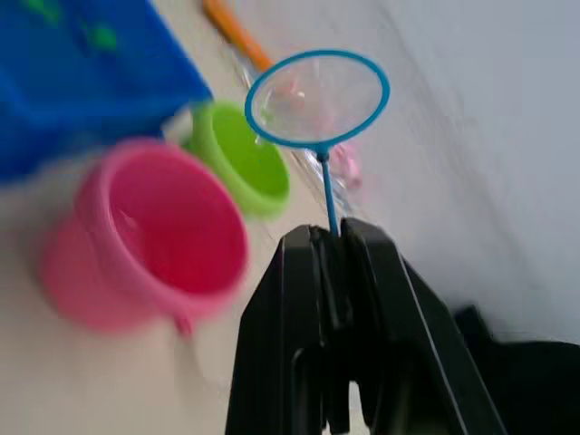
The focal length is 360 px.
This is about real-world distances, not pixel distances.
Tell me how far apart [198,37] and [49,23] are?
0.262m

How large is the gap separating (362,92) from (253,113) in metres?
0.057

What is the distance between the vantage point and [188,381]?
0.263 m

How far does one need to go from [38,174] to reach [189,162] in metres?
0.104

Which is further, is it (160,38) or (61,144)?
(160,38)

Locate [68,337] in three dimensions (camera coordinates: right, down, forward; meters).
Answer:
(-0.133, 0.074, 0.211)

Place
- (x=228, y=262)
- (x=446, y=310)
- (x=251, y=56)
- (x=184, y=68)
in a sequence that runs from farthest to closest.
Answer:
(x=251, y=56) → (x=184, y=68) → (x=228, y=262) → (x=446, y=310)

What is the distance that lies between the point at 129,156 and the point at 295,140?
100 mm

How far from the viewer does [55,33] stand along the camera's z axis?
1.008ft

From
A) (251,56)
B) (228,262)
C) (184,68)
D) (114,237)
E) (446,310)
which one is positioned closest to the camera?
(446,310)

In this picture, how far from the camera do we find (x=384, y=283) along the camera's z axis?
64mm

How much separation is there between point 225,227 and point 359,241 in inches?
7.29

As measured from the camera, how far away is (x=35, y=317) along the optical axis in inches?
7.90

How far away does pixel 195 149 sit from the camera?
11.84 inches

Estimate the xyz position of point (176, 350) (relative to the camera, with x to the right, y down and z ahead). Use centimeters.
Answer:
(-8.5, 10.2, 26.5)

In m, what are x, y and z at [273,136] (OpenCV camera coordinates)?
(-0.008, -0.040, 0.180)

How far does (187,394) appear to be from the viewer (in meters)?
0.259

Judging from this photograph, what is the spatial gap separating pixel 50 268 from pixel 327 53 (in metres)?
0.205

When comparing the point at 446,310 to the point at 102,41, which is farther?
the point at 102,41

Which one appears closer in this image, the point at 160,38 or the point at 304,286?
the point at 304,286

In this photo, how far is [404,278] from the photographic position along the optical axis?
0.066 meters

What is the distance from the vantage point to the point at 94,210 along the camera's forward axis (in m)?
0.174

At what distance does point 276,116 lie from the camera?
0.185 m
